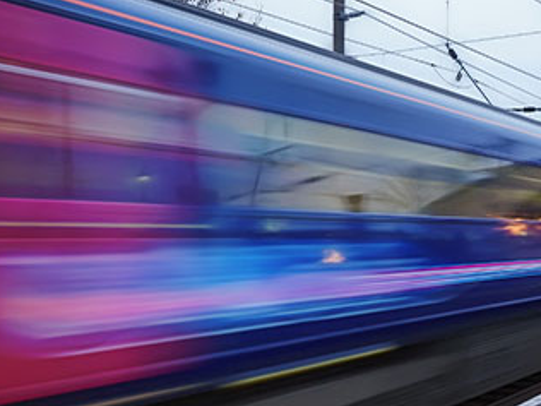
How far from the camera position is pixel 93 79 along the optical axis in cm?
388

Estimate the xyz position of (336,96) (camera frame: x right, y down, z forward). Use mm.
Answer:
(452, -736, 5681)

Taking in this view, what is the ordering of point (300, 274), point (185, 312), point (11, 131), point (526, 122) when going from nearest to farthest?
1. point (11, 131)
2. point (185, 312)
3. point (300, 274)
4. point (526, 122)

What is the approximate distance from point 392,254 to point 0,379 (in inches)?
133

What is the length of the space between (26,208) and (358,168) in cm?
284

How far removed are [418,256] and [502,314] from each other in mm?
1892

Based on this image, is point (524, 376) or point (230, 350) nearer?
point (230, 350)

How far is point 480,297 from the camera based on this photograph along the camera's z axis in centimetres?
725

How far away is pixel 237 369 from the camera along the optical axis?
463 centimetres

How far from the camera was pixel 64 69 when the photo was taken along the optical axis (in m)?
3.76

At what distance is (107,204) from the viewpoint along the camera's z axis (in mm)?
3827

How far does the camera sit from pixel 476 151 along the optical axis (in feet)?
24.5

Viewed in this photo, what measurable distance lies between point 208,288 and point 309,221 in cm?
105

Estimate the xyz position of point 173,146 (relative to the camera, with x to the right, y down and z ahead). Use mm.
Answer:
(-512, -297, 4256)

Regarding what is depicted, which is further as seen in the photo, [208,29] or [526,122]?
[526,122]

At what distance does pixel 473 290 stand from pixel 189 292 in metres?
3.62

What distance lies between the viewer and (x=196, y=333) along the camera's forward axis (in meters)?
4.26

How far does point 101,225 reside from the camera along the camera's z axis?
3.78 m

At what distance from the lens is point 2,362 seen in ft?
10.7

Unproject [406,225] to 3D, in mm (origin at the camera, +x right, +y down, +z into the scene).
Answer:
(1019, 169, 6184)

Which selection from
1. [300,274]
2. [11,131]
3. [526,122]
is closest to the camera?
[11,131]

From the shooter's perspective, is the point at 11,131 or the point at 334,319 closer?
the point at 11,131

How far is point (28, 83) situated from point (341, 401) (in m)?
3.39
